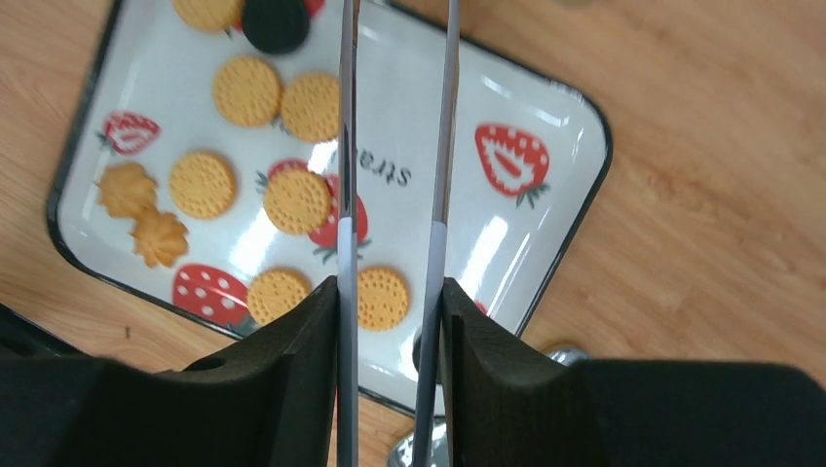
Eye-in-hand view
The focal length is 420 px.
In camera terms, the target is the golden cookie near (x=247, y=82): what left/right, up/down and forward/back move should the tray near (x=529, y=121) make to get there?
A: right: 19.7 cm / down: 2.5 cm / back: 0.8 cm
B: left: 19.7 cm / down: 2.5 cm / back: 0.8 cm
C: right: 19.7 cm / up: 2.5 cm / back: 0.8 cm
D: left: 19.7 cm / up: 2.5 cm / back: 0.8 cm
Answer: D
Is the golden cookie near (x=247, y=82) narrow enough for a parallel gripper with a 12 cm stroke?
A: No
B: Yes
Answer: B
